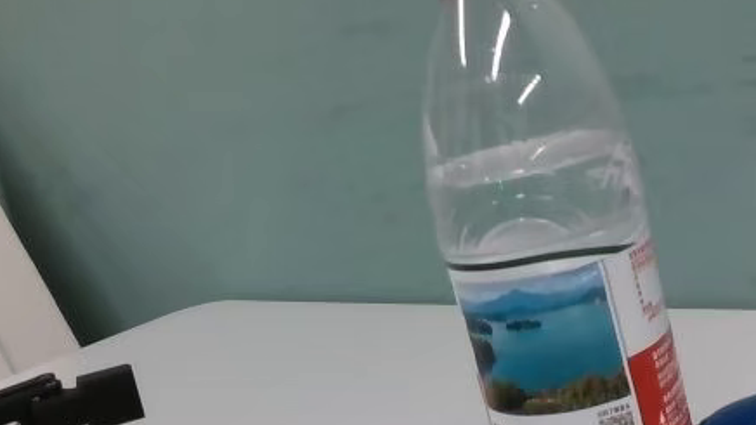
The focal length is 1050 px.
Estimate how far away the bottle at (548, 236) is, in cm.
30.7
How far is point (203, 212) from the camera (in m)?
1.013
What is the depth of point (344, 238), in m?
0.869
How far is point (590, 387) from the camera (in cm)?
30.2
